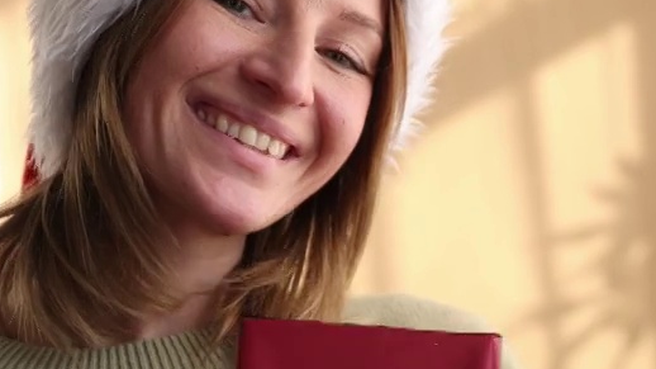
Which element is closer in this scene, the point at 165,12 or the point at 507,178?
the point at 165,12

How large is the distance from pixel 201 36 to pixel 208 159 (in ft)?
0.32

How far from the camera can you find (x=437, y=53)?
1316mm

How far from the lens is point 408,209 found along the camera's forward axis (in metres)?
2.64

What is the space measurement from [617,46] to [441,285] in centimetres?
54

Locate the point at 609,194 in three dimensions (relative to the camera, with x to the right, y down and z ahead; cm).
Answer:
(51, 2, 255)

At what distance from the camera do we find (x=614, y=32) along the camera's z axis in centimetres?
258

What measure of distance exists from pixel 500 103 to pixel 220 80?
1.53 meters

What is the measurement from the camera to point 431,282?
2.63 m

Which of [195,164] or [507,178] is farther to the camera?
[507,178]

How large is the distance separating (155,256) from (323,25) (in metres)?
0.23

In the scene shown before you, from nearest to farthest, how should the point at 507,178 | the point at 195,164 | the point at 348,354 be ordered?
the point at 348,354
the point at 195,164
the point at 507,178

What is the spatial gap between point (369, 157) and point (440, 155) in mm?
1371

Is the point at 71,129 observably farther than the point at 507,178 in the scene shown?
No

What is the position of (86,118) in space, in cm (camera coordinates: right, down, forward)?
(-20, -5, 122)

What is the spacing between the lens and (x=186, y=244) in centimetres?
120

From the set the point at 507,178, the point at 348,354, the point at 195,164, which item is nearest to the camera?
the point at 348,354

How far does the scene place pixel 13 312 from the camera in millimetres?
1213

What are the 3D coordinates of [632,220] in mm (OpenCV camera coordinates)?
(547, 63, 2535)

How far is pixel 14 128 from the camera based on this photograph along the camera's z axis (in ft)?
9.18

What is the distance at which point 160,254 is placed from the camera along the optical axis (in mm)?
1194

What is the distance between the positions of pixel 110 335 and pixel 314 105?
26cm

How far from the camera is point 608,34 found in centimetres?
259
